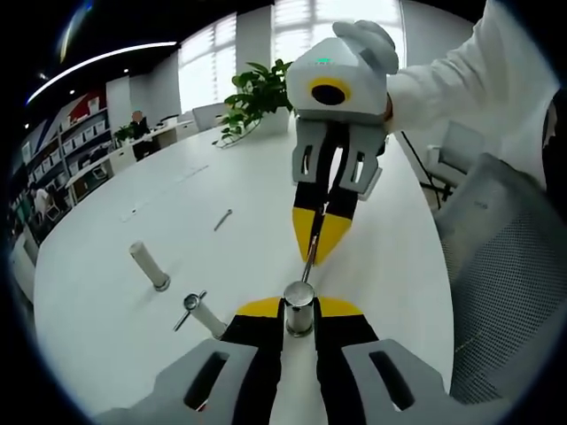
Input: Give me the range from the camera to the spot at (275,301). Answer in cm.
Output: 10.6
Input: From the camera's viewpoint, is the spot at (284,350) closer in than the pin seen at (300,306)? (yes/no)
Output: no
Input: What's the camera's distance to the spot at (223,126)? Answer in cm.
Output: 118.3
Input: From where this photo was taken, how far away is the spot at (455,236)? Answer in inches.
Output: 8.7
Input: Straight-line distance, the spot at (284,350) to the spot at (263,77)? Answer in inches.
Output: 35.5
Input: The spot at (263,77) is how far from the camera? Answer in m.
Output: 0.652
